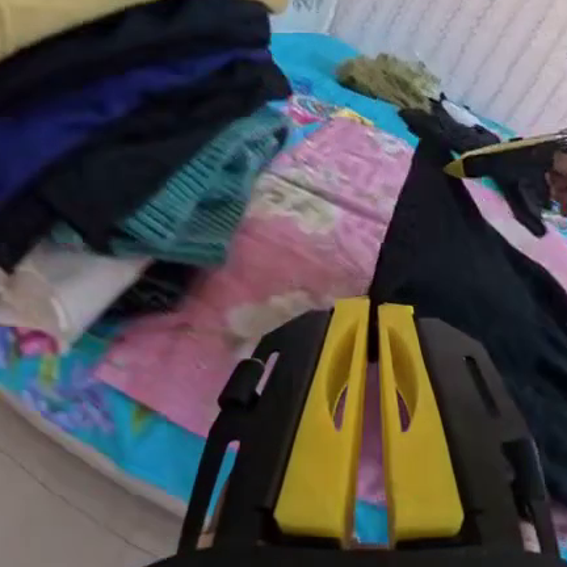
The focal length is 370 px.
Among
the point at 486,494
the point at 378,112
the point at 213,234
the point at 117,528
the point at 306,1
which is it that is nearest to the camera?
the point at 486,494

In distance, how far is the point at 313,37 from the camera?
4.956 feet

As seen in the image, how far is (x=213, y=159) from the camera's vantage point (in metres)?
0.30

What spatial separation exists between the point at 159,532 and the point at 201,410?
0.57 metres

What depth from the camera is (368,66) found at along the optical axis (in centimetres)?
117.8

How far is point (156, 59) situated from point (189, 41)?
0.084 feet

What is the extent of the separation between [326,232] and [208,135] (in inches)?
9.31

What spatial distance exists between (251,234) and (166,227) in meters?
0.18

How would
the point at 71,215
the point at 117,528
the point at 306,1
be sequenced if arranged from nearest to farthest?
the point at 71,215, the point at 117,528, the point at 306,1

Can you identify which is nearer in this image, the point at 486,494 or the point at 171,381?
the point at 486,494

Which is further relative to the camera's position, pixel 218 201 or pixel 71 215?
pixel 218 201

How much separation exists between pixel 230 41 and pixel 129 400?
310 millimetres

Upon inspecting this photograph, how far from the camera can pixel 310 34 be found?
1.53m

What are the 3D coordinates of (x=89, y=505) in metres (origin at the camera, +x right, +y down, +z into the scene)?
(-0.433, 0.443, 0.655)

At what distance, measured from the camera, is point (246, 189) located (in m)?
0.37

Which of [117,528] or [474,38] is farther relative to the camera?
[474,38]

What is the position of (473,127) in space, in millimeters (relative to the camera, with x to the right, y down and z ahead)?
(695, -613, 1219)

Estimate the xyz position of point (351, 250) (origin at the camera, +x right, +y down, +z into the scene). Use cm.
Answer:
(8.8, -4.4, 48.1)

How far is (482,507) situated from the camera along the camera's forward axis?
53 mm

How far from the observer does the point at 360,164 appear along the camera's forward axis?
70.5 centimetres

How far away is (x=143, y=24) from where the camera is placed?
192 mm

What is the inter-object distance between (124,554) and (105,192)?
28.64 inches

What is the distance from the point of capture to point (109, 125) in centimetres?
23.1
